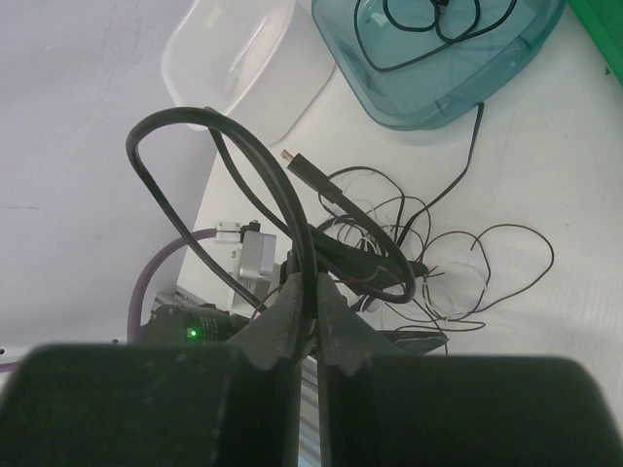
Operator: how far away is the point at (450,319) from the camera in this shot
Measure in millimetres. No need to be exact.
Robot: 454mm.
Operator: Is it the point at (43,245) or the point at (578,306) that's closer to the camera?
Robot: The point at (578,306).
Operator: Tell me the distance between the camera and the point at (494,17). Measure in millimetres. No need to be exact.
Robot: 496mm.
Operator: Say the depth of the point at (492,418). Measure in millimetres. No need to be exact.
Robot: 30mm.
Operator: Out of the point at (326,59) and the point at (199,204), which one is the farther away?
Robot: The point at (199,204).
